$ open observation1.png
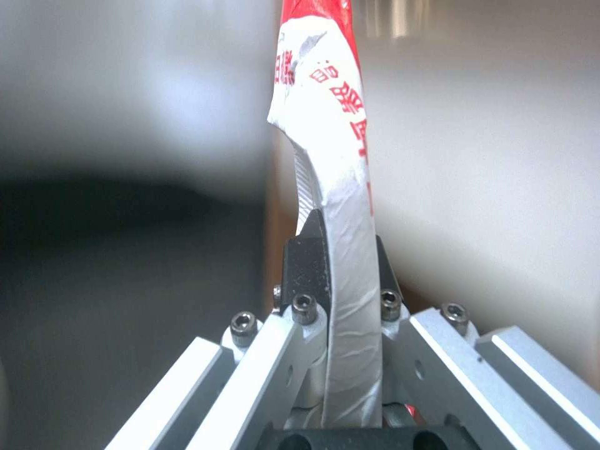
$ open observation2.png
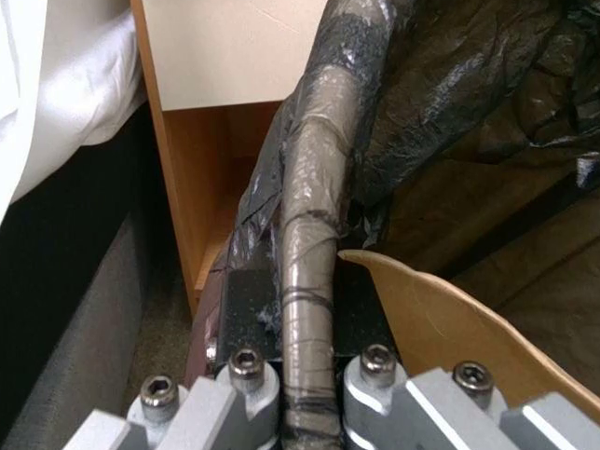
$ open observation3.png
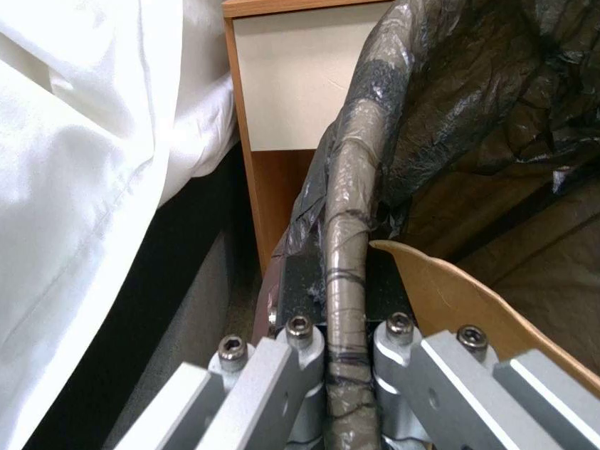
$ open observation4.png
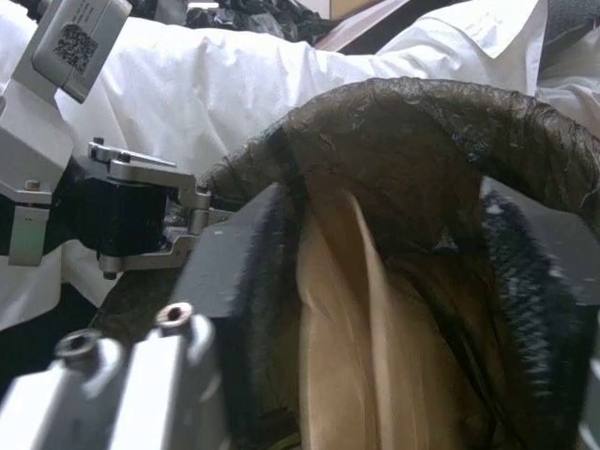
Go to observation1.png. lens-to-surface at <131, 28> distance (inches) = 13.2
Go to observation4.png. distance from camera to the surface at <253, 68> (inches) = 20.9
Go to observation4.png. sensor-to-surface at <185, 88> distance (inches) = 18.8
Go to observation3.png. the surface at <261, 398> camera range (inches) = 3.1
